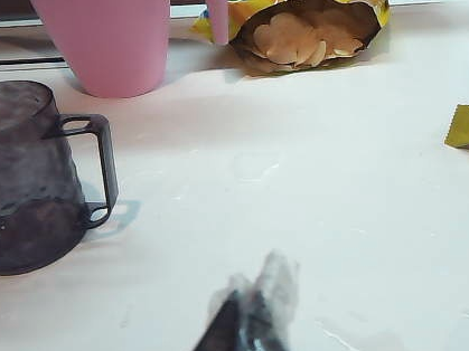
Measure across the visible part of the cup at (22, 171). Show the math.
Actual size ≈ 12.0 cm
Edge pixels: (11, 81), (35, 269)
Size in the image = √((35 − 11)² + (269 − 81)²) = 190 px
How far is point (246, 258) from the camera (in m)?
0.311
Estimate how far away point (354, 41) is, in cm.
55.9
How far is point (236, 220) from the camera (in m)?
0.342
